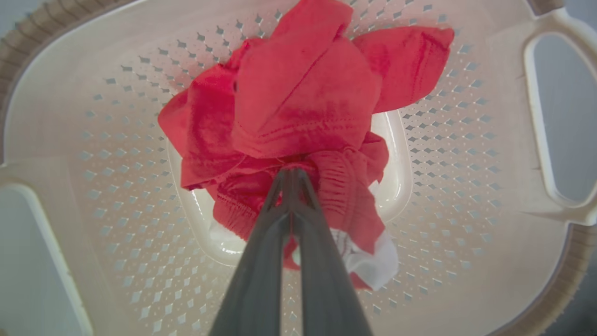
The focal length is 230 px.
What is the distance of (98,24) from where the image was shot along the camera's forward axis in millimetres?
107

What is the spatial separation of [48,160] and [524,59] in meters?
0.286

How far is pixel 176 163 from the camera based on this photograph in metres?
0.211

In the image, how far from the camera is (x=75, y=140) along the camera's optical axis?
0.127 m

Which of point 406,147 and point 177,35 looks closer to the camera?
point 177,35

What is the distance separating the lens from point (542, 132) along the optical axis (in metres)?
0.142

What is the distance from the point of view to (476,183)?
19.8 centimetres

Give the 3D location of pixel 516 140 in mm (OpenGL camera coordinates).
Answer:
(159, 16, -159)

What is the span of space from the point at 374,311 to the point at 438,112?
0.617 ft

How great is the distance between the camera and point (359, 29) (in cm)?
16.6

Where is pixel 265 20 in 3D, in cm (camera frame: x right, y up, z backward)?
(-2.0, 9.0, -14.3)

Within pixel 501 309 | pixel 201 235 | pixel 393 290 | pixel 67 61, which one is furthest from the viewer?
pixel 201 235

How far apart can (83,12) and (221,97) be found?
0.081m

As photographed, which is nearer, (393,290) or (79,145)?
(79,145)

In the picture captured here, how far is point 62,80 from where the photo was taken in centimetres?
11.3

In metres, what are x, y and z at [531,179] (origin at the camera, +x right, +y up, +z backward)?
(0.165, -0.012, -0.153)

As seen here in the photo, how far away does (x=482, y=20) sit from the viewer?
0.145m

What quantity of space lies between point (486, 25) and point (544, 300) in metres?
0.181

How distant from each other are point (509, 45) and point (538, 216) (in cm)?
11.8

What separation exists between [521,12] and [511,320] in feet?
0.619

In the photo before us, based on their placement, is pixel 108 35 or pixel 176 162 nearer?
pixel 108 35

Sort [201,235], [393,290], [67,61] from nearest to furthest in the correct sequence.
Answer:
[67,61]
[393,290]
[201,235]

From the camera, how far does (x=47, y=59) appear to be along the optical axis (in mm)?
102
